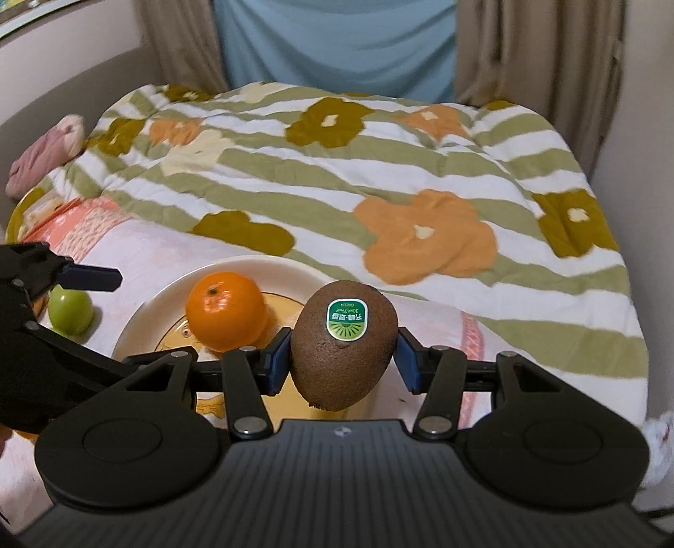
Pick the farther one: the spot at x=178, y=381 or the spot at x=241, y=68.
A) the spot at x=241, y=68 B) the spot at x=178, y=381
Answer: A)
If you measured from the camera, would the spot at x=93, y=197 or the spot at x=92, y=357 be closer?
A) the spot at x=93, y=197 B) the spot at x=92, y=357
Answer: B)
Estimate how far from the lens the spot at x=316, y=208 is.
A) 1.163m B) 0.622m
Answer: B)
What distance is there between the spot at x=93, y=197 and the spot at x=562, y=437?
A) 1.182m B) 0.716m C) 0.434m D) 1.950m
Answer: A)
quick check: the spot at x=230, y=194 or the spot at x=562, y=437 closer to cam?
A) the spot at x=230, y=194 B) the spot at x=562, y=437
Answer: B)
What distance is there between the spot at x=178, y=381 and the spot at x=241, y=68?
A) 1.025m B) 1.724m
Answer: B)
